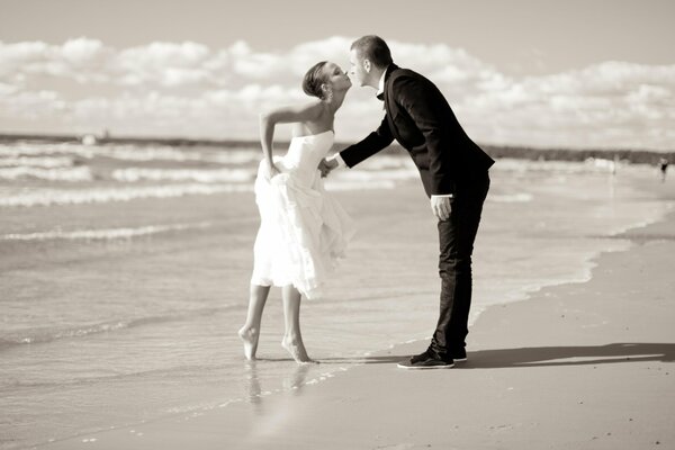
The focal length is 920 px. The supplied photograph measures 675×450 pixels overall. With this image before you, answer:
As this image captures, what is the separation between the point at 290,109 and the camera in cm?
520

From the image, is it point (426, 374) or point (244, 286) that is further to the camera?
point (244, 286)

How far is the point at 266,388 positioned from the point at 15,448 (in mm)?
1328

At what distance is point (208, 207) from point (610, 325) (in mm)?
13575

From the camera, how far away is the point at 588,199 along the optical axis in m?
23.0

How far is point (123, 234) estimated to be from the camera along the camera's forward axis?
508 inches

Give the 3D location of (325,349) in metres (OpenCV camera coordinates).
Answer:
(-0.07, 0.75, 5.61)

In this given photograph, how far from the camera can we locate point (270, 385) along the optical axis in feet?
15.3

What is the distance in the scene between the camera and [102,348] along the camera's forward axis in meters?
5.72

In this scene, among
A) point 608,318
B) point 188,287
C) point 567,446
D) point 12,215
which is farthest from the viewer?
point 12,215

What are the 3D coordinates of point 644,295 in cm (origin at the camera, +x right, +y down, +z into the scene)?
(237, 54, 714)

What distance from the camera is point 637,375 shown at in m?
4.60

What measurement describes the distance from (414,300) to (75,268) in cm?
387

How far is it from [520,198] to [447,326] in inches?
739

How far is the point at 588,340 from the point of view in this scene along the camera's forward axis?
5574 millimetres

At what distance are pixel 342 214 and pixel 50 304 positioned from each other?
3.03 meters

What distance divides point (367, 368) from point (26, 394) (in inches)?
68.6

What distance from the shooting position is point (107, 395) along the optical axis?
14.6 ft

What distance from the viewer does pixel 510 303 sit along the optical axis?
6.95 m

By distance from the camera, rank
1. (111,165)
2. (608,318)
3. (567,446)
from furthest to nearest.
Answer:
(111,165)
(608,318)
(567,446)

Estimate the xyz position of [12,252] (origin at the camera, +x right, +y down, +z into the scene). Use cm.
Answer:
(-371, 31, 1056)

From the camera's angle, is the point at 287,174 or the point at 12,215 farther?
the point at 12,215

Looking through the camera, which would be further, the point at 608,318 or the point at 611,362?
the point at 608,318
